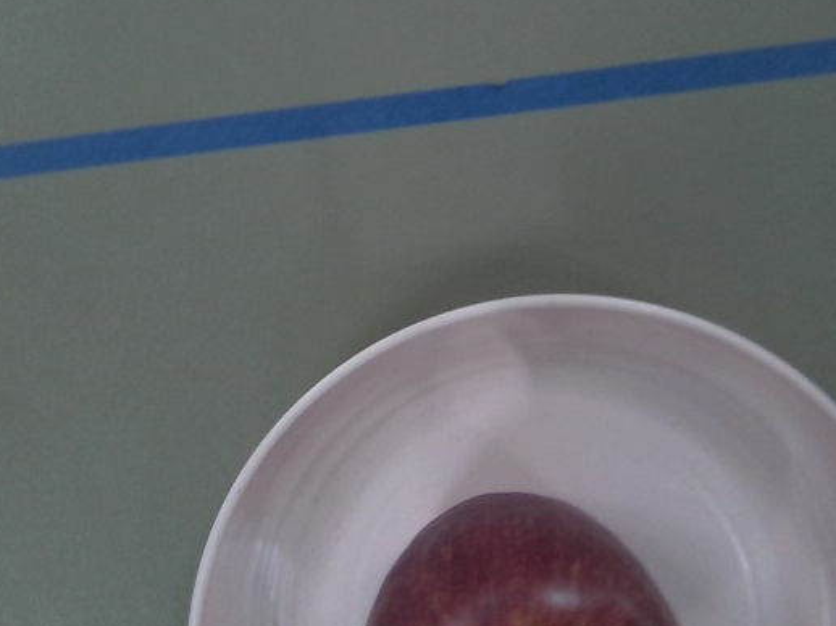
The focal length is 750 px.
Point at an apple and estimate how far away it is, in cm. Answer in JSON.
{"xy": [512, 576], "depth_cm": 16.8}
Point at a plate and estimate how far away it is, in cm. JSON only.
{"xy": [638, 412], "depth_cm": 21.4}
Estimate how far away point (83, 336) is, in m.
0.226
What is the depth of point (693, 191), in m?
0.221
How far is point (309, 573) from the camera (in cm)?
21.9
